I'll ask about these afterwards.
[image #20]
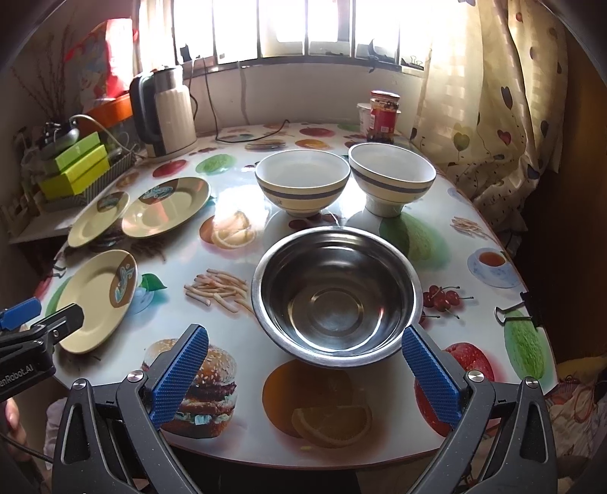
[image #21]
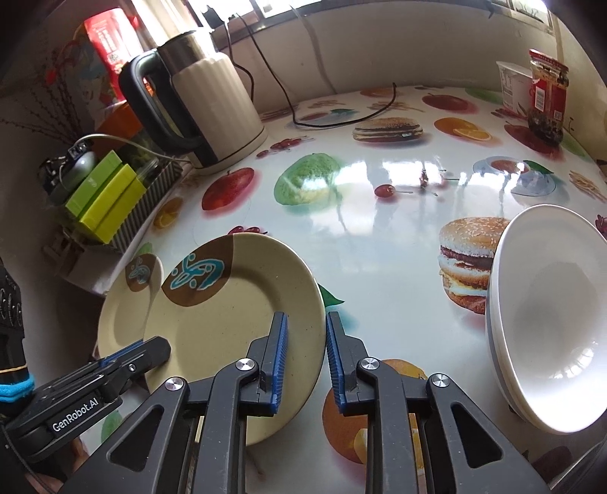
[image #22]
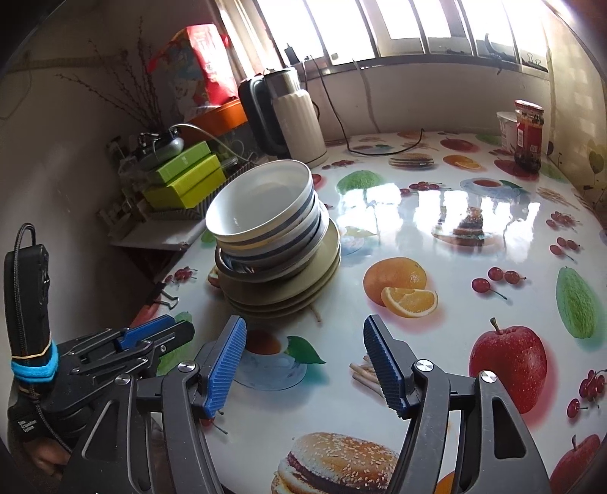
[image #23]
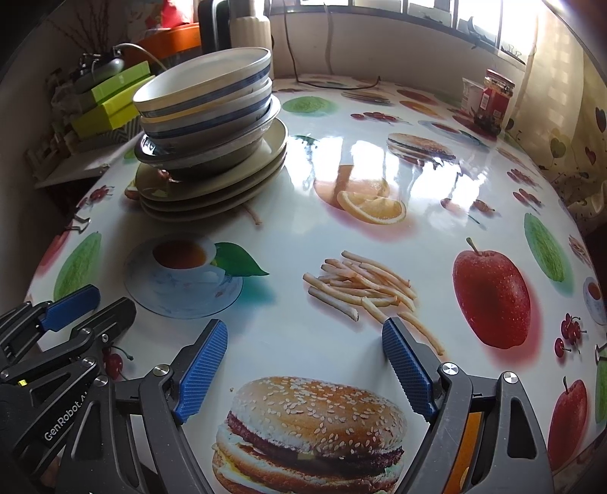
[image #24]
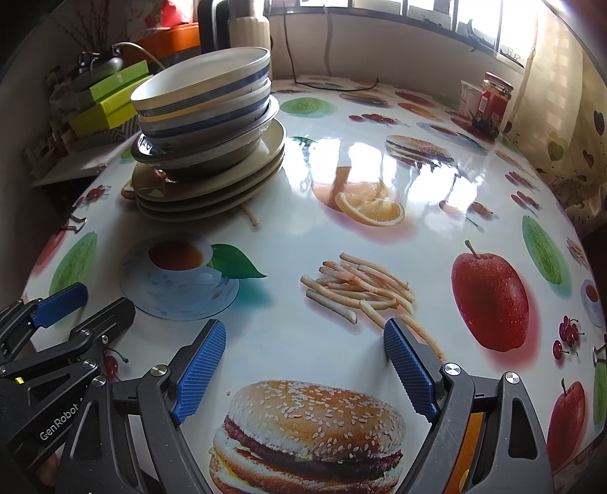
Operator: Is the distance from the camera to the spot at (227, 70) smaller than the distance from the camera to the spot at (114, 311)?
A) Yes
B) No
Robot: B)
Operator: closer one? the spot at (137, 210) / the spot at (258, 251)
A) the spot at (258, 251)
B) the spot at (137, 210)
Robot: A)
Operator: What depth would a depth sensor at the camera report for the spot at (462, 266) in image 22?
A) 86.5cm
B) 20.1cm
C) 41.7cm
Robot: B)
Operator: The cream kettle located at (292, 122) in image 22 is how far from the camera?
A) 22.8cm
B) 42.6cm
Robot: B)
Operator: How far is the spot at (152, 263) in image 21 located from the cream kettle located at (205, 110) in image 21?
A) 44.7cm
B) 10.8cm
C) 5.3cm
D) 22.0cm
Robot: D)
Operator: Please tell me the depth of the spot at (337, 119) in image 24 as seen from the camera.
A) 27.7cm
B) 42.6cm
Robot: A)
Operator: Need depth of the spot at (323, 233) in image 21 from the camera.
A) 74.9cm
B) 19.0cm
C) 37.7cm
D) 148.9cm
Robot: B)
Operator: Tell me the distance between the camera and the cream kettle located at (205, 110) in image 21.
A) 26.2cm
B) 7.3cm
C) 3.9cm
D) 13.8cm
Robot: A)
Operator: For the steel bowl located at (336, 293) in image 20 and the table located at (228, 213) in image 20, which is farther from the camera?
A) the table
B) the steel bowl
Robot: A)
